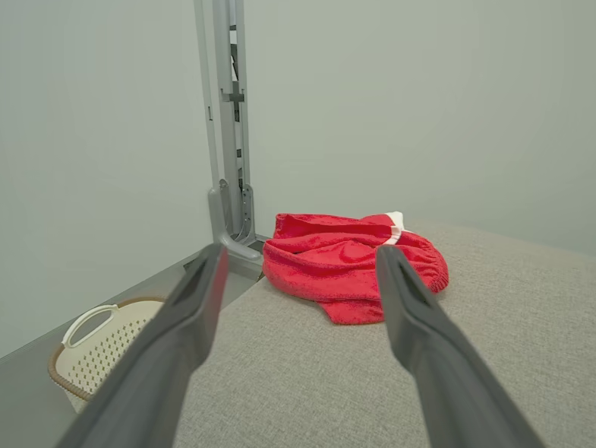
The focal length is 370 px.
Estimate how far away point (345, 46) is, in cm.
82.9
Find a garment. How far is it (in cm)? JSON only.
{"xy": [347, 265], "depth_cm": 37.3}
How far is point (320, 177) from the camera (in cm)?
98.6
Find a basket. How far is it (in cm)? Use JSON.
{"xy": [97, 348], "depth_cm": 68.1}
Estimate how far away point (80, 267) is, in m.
0.788
